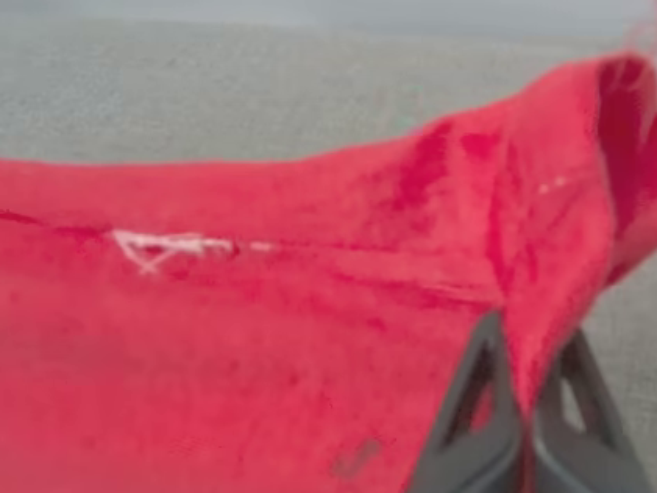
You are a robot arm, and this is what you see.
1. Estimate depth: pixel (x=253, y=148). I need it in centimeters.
Depth: 37.6 cm.
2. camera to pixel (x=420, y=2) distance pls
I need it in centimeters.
It's 57.7 cm away.
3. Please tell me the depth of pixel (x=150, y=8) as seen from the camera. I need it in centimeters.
That's 72.9 cm.
